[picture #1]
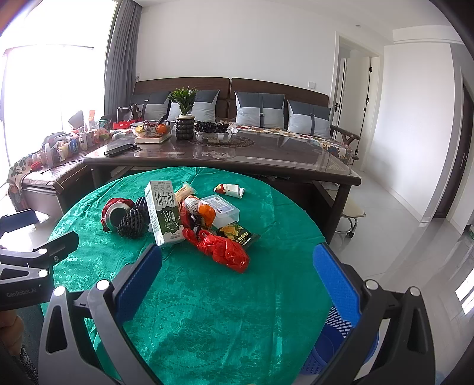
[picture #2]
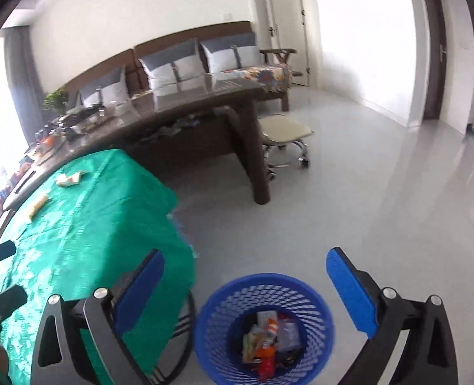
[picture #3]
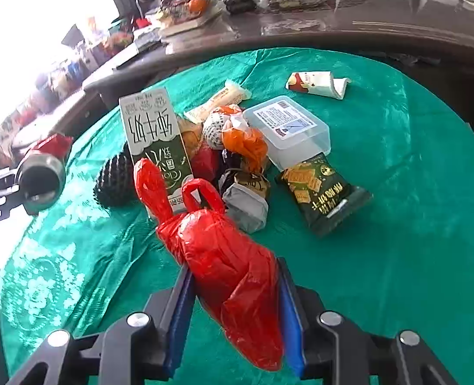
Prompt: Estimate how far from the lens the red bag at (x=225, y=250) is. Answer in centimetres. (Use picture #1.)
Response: 27.6

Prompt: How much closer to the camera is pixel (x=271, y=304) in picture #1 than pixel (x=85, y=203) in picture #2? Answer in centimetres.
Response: 4.7

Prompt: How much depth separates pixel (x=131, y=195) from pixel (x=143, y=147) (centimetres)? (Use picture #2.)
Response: 57.4

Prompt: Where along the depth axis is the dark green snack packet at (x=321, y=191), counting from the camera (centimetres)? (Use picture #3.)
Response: 20.8

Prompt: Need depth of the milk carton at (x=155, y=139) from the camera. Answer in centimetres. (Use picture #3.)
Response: 22.5

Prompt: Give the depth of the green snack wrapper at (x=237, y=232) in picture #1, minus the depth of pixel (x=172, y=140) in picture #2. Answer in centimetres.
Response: -53.3

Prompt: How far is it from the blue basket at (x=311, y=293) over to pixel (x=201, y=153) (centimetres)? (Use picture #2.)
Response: 82.2

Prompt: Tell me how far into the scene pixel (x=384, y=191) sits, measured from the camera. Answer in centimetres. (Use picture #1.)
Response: 189.8

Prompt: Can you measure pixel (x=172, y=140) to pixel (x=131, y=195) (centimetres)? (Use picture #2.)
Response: 66.8

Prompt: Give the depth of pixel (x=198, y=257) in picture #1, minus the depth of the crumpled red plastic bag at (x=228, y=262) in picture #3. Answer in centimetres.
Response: 20.5

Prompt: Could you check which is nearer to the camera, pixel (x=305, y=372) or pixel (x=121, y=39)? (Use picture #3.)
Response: pixel (x=305, y=372)

